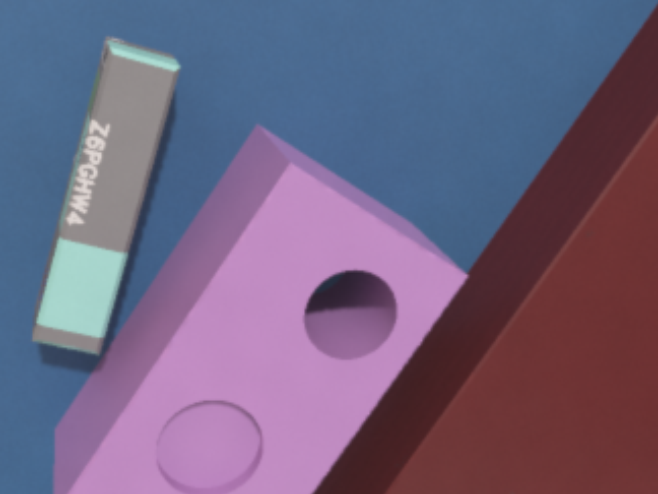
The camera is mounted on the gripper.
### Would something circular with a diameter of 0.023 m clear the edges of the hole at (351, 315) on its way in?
No.

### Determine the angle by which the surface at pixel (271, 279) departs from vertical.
~90 degrees.

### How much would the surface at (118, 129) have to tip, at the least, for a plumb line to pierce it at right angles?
~0 degrees.

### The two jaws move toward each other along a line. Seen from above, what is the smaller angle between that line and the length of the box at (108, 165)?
~73 degrees.

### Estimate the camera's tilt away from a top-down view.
~23 degrees.

